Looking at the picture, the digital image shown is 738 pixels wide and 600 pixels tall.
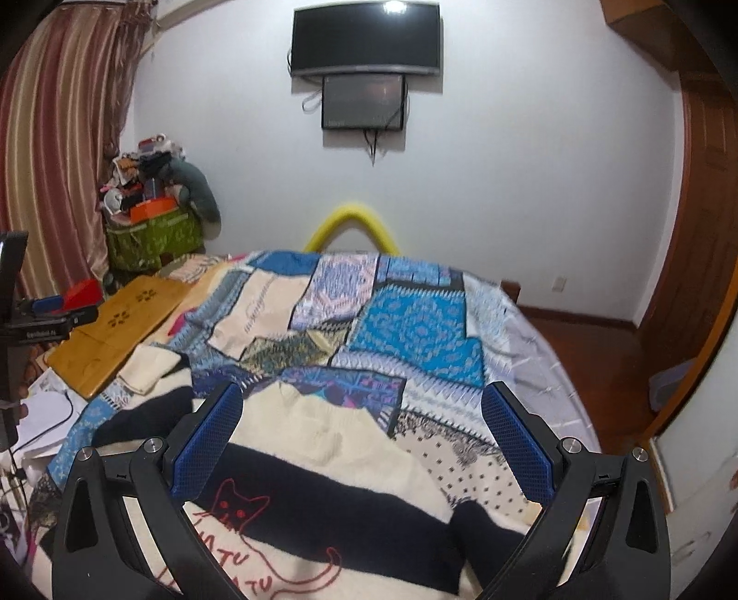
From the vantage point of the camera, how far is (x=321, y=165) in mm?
1343

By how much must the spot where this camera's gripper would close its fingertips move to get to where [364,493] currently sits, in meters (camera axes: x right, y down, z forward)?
(0.003, 0.158, 0.122)

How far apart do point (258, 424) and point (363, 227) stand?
1.309 meters

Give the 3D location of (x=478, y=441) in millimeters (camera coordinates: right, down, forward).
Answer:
(166, 191, 344)

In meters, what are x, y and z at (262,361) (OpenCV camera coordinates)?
(-0.170, 0.096, 0.469)

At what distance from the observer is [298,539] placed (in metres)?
0.194

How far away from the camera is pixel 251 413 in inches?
12.36

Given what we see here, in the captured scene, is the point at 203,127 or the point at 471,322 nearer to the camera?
the point at 471,322

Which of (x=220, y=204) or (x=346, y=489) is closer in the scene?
(x=346, y=489)

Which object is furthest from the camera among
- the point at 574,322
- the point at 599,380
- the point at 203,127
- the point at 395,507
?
the point at 574,322

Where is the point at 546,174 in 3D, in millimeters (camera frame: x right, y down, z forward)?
(980, -692, 1144)

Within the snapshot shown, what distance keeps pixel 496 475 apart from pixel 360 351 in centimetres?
29.0

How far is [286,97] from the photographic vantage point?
116.4 cm

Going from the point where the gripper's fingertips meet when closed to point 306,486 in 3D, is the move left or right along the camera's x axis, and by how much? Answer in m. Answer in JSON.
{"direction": "left", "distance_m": 0.057}

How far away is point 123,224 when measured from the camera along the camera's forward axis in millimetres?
1163

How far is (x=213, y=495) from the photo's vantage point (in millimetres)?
216

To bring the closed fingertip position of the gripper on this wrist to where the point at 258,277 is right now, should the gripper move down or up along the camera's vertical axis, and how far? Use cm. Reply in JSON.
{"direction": "up", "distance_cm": 11.5}

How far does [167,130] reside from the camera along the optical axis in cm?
129.6

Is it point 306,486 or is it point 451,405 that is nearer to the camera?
point 306,486

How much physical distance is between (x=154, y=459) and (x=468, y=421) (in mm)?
408

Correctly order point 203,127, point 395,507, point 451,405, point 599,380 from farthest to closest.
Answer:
point 203,127, point 599,380, point 451,405, point 395,507

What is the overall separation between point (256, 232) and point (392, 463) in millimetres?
1595

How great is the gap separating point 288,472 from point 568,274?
71.02 inches

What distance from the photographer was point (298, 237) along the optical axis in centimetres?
157.2

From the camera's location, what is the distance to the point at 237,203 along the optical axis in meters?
1.514

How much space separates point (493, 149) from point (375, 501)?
1.484 metres

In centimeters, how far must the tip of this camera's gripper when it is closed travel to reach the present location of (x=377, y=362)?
31.9
